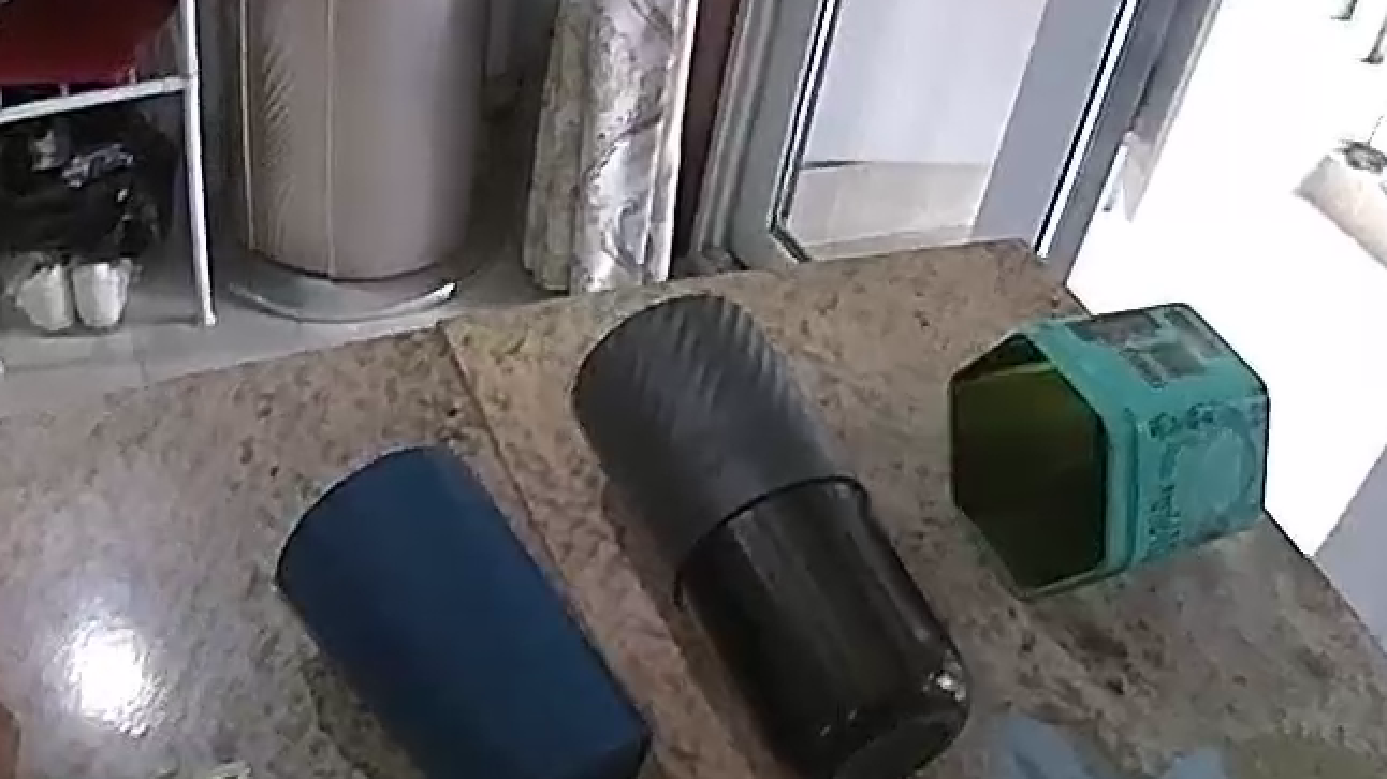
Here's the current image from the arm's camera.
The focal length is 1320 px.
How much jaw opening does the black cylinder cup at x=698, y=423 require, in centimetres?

7.0

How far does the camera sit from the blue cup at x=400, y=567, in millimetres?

386

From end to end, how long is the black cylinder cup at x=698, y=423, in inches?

7.4

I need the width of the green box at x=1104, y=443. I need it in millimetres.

92

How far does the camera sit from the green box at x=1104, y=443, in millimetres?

445

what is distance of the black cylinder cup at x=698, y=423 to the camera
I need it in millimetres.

442

